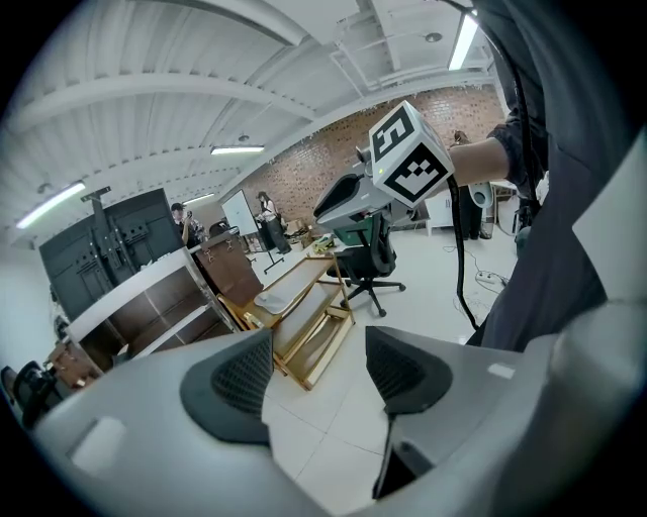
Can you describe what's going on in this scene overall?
This is a wide fisheye view of a large indoor workspace with a white ribbed ceiling, a brick wall and a pale shiny floor. A wooden rack with shelves stands in the middle near a black office chair, with a large dark screen or panel on the left and people further back. On the right, someone's arm reaches toward a device with a white cube covered in black-and-white markers.

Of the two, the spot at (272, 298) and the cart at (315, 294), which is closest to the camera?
spot at (272, 298)

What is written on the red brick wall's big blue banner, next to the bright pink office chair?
The office chair is black, not pink, and I don't see a big blue banner.

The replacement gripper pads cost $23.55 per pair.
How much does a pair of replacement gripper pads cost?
$23.55

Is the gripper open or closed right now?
It's open.

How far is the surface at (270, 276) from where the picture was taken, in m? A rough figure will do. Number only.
2.79

